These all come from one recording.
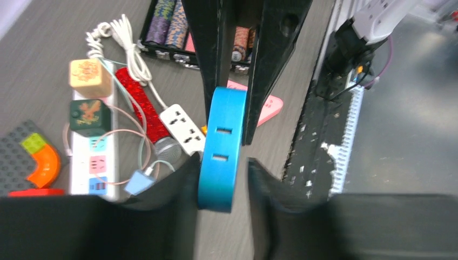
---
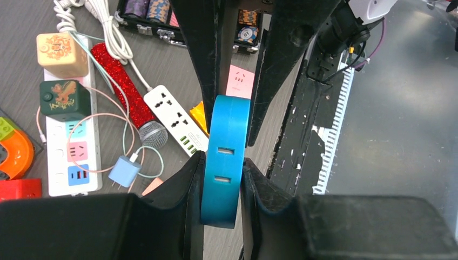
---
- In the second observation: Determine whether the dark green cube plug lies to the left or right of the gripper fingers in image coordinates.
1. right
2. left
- 2. left
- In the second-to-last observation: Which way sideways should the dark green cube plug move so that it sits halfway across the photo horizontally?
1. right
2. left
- 1. right
